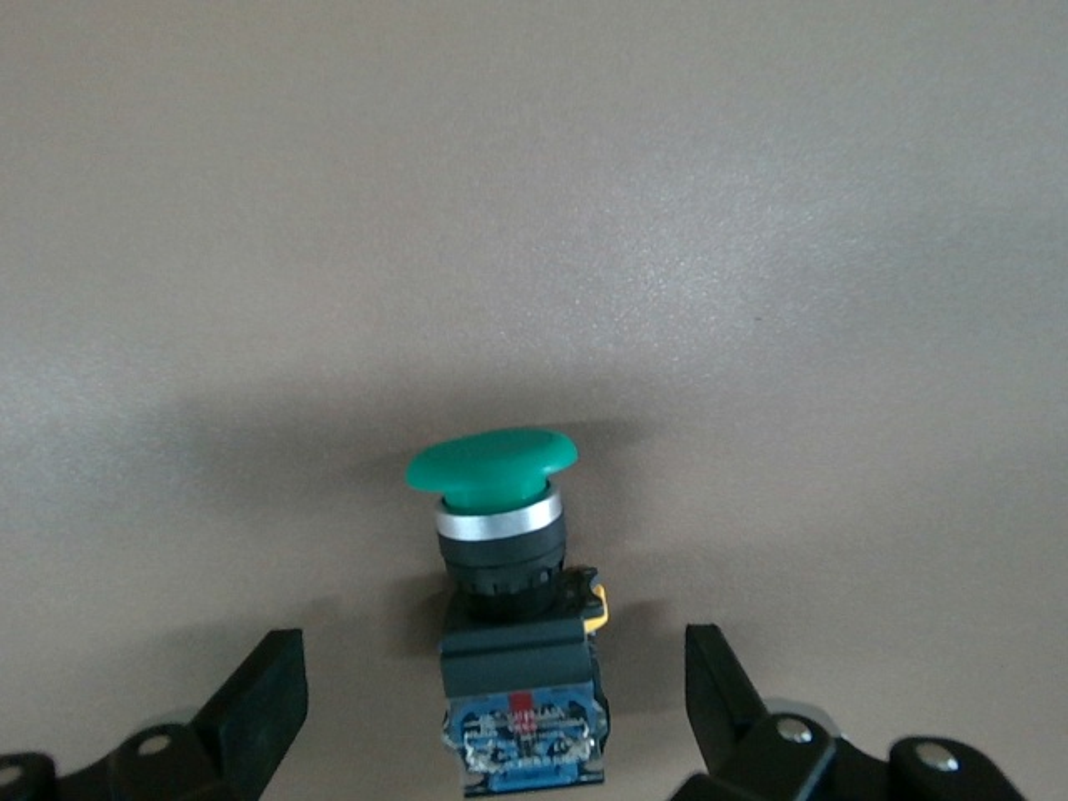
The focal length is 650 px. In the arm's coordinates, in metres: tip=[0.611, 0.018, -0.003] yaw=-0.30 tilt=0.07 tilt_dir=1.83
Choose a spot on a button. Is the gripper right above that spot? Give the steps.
Button: at (501, 569)
Going straight down, the gripper lands at: (495, 638)
Offset right in the picture ≈ 0.004 m
Offset up in the picture ≈ 0.024 m
Picture right, in the arm's axes = (cos(yaw), sin(yaw)) = (cos(-0.30), sin(-0.30)) = (0.955, -0.296)
Picture up, in the arm's axes = (-sin(yaw), cos(yaw)) = (0.296, 0.955)
Move = offset right × picture right + offset up × picture up = 0.004 × (0.955, -0.296) + 0.024 × (0.296, 0.955) = (0.011, 0.022) m
Goal = tip + move = (0.611, 0.018) + (0.011, 0.022) = (0.622, 0.040) m
Distance to move = √(0.011² + 0.022²) = 0.025 m
Lined up (within 0.02 m)? 0.025 ≥ 0.02, so no
